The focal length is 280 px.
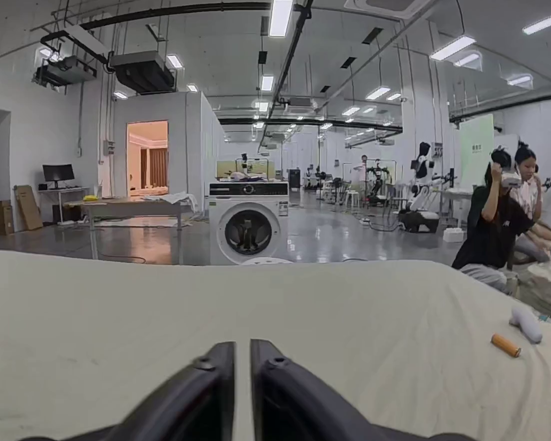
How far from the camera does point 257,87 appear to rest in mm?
8520

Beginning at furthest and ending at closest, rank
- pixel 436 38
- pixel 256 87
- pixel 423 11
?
1. pixel 256 87
2. pixel 436 38
3. pixel 423 11

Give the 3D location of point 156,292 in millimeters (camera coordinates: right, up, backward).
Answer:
(-316, -194, -699)

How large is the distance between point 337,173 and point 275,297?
7656 mm

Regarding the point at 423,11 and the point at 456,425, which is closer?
the point at 456,425

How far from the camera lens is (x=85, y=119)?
5.372 metres

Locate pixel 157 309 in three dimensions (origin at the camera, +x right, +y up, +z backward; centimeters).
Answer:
(-27.2, -20.9, -60.0)

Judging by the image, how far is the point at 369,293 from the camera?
731 mm

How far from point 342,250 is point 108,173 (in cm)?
581.1

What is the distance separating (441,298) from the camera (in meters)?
0.678

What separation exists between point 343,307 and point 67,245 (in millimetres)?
4037

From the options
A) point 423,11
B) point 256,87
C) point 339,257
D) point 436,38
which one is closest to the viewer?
point 339,257

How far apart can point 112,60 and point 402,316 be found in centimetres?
648.7

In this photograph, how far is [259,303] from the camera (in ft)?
2.193

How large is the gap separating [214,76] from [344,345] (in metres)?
9.429

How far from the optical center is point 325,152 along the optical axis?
312.52 inches

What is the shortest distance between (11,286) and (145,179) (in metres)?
6.817

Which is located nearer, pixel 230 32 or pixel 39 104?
pixel 39 104

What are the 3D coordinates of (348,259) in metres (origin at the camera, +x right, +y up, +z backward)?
(0.821, -0.433, -3.083)

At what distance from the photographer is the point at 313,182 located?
8221 mm

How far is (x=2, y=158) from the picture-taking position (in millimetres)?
3483

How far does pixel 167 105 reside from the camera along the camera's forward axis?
20.649 ft

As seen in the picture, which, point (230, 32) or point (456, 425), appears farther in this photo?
point (230, 32)
